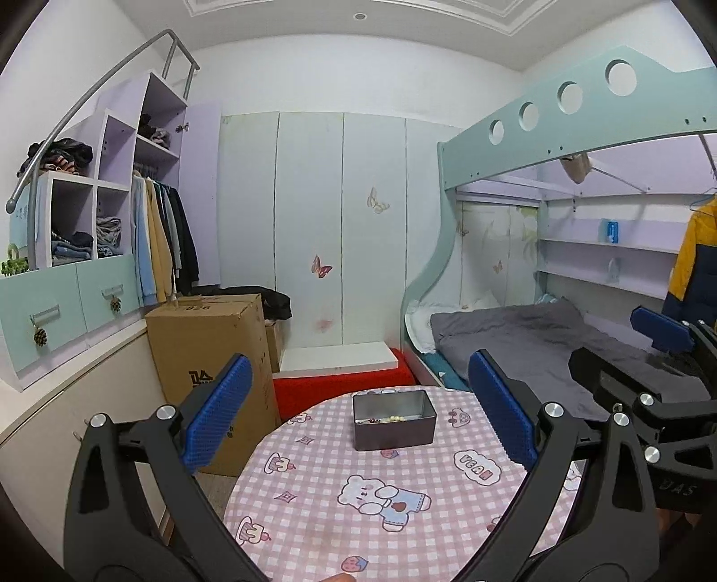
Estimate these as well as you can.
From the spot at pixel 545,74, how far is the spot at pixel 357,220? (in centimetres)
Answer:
Looks like 198.8 centimetres.
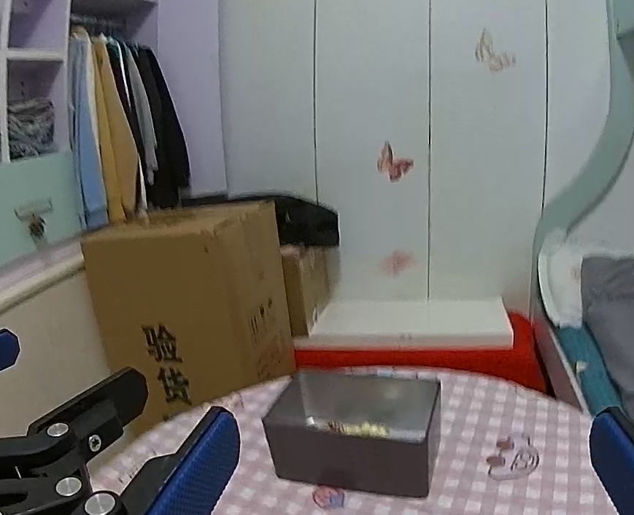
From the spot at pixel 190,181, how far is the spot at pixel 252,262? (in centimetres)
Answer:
Looks like 66.4 centimetres.
